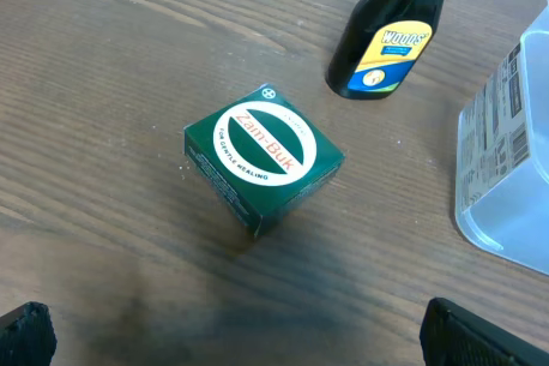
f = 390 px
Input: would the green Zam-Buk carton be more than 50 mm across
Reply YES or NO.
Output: YES
